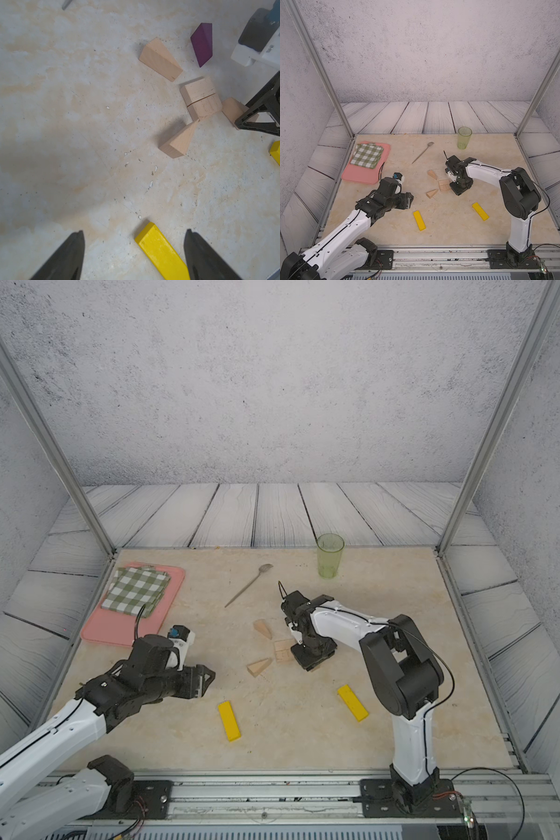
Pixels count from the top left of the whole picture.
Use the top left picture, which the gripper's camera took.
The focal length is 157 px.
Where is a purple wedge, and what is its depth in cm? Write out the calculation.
Position in the image: (201, 44)
Endpoints: (192, 45), (212, 44)
Size in pixels = √((212 − 192)² + (45 − 44)²) = 20 px
Actual size ≈ 3.2 cm
Depth = focal length × actual size ÷ size in pixels = 157 × 3.2 ÷ 20 = 25.1 cm
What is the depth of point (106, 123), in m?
0.203
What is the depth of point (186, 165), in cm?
23.1
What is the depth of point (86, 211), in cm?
17.8
